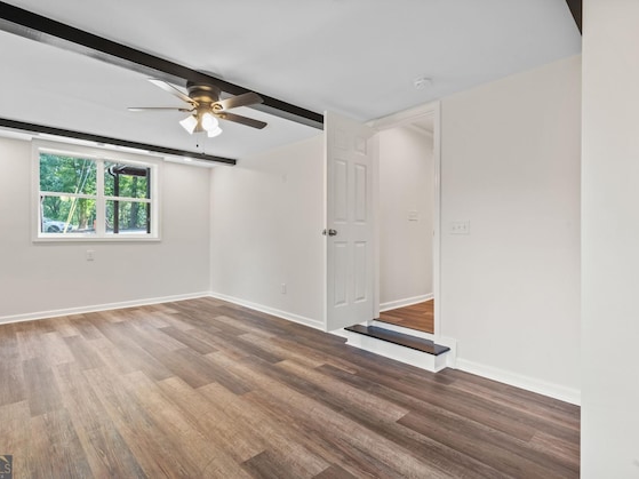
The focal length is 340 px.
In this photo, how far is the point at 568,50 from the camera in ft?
7.60

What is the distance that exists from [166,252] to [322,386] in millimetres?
4092

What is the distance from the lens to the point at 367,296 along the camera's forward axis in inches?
144

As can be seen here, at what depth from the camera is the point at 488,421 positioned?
2151 millimetres

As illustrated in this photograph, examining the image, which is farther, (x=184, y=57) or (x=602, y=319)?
(x=184, y=57)

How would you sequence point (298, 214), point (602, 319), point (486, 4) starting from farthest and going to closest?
1. point (298, 214)
2. point (486, 4)
3. point (602, 319)

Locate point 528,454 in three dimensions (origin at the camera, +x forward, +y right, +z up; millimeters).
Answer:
(1840, 1112, -1148)

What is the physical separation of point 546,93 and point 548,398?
7.22ft

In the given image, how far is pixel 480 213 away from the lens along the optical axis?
286 cm

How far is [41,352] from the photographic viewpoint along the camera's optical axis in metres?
3.15

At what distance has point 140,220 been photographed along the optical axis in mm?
5391

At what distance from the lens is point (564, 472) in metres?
1.70

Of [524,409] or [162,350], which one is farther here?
[162,350]

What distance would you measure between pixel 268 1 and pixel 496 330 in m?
2.82

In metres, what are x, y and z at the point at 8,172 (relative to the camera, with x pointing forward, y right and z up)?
(4.13, -3.98, 0.86)

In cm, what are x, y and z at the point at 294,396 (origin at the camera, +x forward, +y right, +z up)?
(242, -19, -113)

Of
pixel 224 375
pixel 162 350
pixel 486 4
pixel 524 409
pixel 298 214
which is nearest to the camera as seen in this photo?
pixel 486 4

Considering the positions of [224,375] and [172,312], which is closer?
[224,375]

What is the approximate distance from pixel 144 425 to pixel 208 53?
2.46 metres

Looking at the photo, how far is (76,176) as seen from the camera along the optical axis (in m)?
4.73

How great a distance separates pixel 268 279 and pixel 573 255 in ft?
12.0

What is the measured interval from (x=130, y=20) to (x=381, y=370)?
121 inches

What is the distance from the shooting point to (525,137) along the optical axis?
8.60 ft
